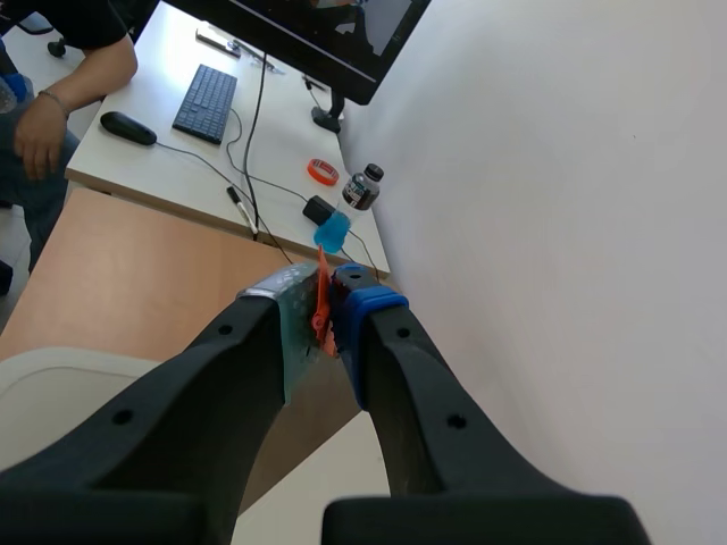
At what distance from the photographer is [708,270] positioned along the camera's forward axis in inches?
21.18

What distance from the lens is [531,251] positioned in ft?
2.542

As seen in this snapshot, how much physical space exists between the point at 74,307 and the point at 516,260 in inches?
27.53

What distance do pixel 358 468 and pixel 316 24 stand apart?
3.591 ft

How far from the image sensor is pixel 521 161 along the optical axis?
847 mm

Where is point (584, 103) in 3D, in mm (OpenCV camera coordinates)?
(368, -286, 758)

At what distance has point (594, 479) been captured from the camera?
587 millimetres

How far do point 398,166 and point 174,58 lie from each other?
69.8 cm

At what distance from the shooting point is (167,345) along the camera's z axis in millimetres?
640

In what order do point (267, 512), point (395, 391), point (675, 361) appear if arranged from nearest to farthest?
point (395, 391) < point (267, 512) < point (675, 361)

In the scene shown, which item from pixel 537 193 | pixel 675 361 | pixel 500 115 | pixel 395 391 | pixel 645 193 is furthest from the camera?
pixel 500 115

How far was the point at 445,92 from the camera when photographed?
112.7 centimetres

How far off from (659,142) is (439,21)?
844mm

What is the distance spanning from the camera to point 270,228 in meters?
0.941

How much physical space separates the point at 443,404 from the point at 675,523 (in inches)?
24.03

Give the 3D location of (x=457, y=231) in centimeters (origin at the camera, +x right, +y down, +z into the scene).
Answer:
(18.5, -8.3, 95.4)

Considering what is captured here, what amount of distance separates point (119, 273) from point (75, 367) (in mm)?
380

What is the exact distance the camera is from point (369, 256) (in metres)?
1.083

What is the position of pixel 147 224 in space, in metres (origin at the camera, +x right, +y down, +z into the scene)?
(-0.394, -0.081, 0.778)

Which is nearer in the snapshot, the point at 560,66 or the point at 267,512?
the point at 267,512

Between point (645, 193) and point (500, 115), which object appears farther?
point (500, 115)

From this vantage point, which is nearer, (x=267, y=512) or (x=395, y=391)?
(x=395, y=391)

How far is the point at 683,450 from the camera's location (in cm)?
51.3
